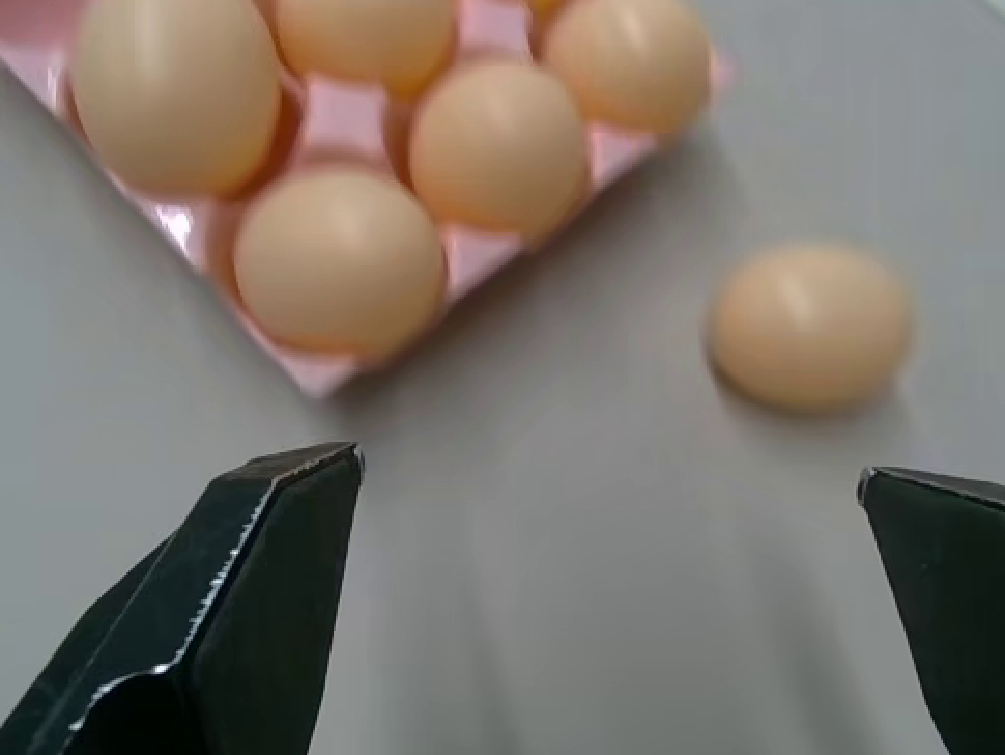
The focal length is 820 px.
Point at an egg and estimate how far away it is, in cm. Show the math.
Pixel: (813, 326)
Endpoints: (707, 328), (912, 328)
Size in the image = 912 - 707 = 205 px
True size ~ 4.6 cm
Distance = focal length * true size / size in the image = 820 * 4.6 / 205 = 18.4 cm
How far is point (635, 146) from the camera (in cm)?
19.6
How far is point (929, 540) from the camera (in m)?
0.088
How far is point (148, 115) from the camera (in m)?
0.158
